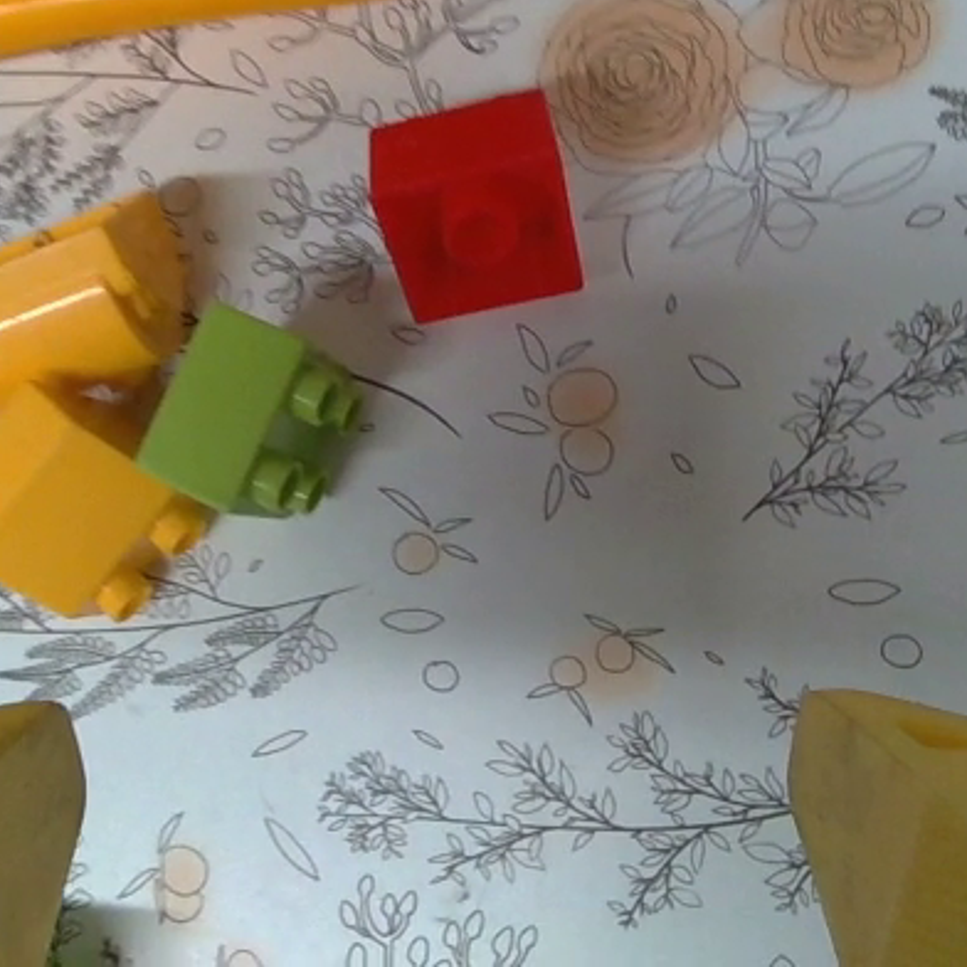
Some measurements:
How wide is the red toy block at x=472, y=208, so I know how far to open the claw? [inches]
The real width of the red toy block at x=472, y=208 is roughly 1.2 in.
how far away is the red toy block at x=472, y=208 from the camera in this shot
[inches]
From the lens, the red toy block at x=472, y=208 is about 6.3 in away.
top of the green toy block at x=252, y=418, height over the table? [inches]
The top of the green toy block at x=252, y=418 is 1.2 in above the table.
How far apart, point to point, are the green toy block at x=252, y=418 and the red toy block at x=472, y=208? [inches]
As the crow flies, the green toy block at x=252, y=418 to the red toy block at x=472, y=208 is 2.0 in.
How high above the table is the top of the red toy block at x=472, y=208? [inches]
The top of the red toy block at x=472, y=208 is 1.4 in above the table.
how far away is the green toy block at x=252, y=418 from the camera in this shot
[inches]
Along the camera's viewing axis, the green toy block at x=252, y=418 is 6.2 in out.
